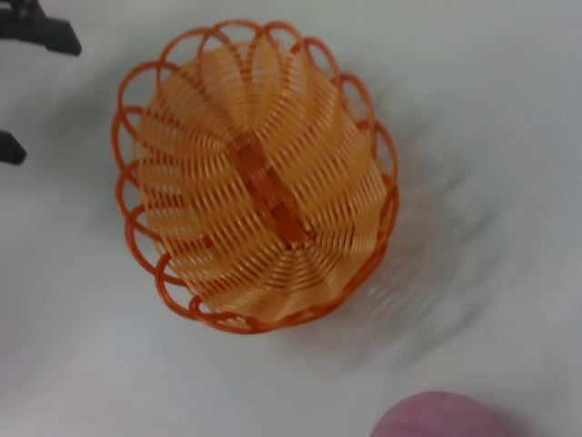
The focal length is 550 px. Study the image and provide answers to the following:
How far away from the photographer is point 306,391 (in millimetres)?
240

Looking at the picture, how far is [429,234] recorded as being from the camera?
9.87 inches

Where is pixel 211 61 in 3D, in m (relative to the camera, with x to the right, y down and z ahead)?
(-0.046, -0.086, 0.297)

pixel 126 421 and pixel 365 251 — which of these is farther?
pixel 126 421

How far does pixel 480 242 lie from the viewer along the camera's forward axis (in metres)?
0.242

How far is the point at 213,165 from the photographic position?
28.9 centimetres

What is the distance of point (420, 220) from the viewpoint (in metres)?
0.255

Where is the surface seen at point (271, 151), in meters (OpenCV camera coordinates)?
(-0.013, -0.036, 0.283)

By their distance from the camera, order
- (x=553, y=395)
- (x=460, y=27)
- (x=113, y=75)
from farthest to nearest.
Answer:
(x=113, y=75) > (x=460, y=27) > (x=553, y=395)

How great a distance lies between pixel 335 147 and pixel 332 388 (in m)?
0.110

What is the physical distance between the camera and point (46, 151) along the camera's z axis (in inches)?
13.90

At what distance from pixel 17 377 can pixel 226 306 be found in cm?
13.8

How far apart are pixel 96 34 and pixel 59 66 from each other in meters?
0.034

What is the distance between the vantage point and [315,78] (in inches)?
10.52

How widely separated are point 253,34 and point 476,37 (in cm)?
12.4

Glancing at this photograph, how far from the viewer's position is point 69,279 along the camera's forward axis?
30.6cm

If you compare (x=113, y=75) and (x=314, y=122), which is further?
(x=113, y=75)

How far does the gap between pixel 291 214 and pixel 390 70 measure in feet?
0.316

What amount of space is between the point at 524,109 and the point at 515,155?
24mm

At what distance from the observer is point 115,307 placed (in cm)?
28.9

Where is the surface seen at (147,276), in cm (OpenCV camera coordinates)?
(-7.8, 2.9, 29.0)

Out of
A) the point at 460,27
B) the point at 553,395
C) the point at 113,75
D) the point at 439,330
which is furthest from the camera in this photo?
the point at 113,75
